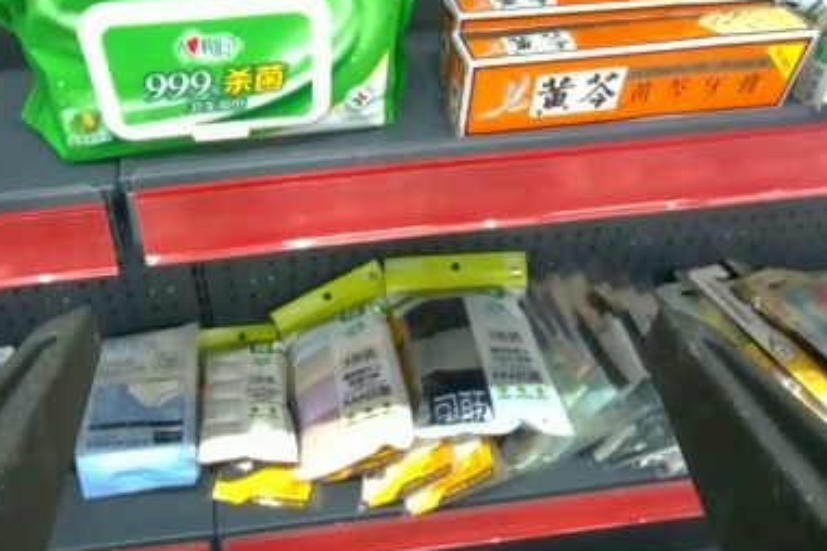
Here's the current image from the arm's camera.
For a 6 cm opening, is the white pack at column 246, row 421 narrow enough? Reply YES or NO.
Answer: NO
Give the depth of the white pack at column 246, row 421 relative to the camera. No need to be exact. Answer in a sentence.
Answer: I'd say 71 cm.
